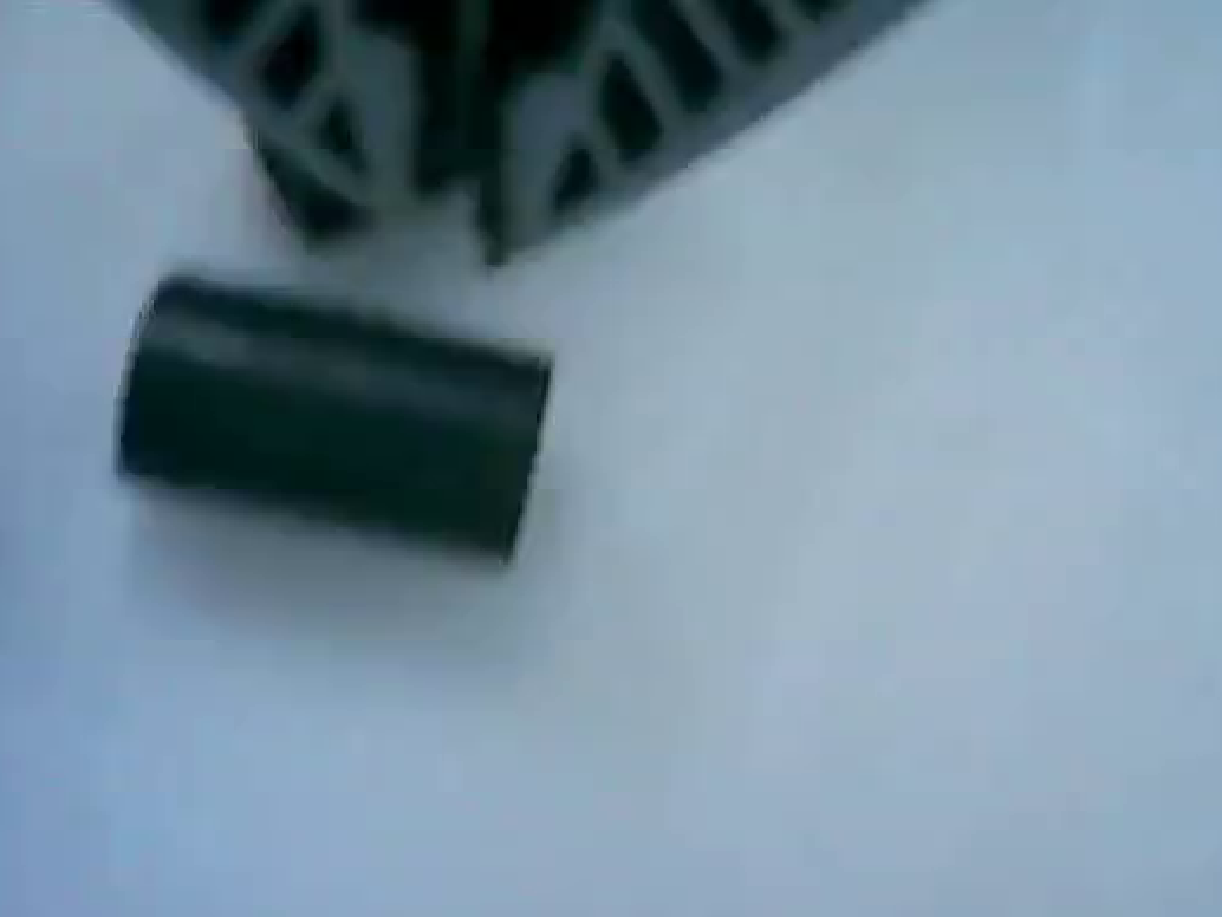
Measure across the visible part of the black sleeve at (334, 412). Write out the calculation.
Real size ≈ 4.1 cm
Edge pixels: (126, 366), (534, 457)
Size in the image = sqrt((534 - 126)^2 + (457 - 366)^2) = 418 px
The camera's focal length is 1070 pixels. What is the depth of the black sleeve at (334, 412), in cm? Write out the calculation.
Distance = focal length * real size / size in the image = 1070 * 4.1 / 418 = 10.5 cm
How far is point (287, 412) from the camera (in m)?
0.109
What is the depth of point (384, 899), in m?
0.146
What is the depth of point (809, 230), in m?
0.145
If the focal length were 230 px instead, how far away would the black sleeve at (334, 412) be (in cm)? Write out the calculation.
Distance = focal length * real size / size in the image = 230 * 4.1 / 418 = 2.3 cm
